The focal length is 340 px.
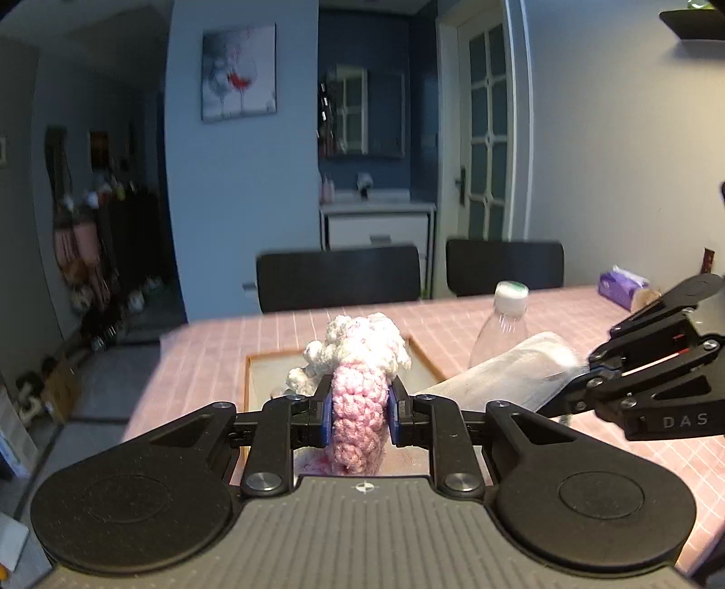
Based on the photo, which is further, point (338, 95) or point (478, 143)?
point (338, 95)

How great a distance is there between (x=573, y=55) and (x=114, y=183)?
3.50 metres

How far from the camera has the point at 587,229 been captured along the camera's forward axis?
1011 millimetres

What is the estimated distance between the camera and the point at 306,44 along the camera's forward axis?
1.52 metres

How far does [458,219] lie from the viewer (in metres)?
2.14

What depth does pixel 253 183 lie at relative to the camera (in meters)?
1.77

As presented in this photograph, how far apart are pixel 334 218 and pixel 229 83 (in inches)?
41.90

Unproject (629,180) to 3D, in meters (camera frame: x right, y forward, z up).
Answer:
(0.818, 0.777, 0.380)

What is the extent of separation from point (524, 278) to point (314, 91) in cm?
154.6

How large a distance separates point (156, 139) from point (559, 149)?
361.5 cm

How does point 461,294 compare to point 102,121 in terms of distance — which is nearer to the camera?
point 461,294

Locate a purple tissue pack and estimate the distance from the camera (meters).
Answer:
(623, 292), 0.777 meters

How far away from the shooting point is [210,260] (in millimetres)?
1875

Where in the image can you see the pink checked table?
[635, 453]

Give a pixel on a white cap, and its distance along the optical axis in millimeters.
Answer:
(511, 299), 270 millimeters

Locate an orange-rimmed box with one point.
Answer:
(247, 394)

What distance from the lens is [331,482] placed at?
6.0cm

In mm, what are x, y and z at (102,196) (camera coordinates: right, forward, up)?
(-2194, 2075, 865)

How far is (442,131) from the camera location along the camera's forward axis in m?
1.92

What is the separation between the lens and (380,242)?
7.161ft

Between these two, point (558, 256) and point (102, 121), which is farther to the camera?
point (102, 121)
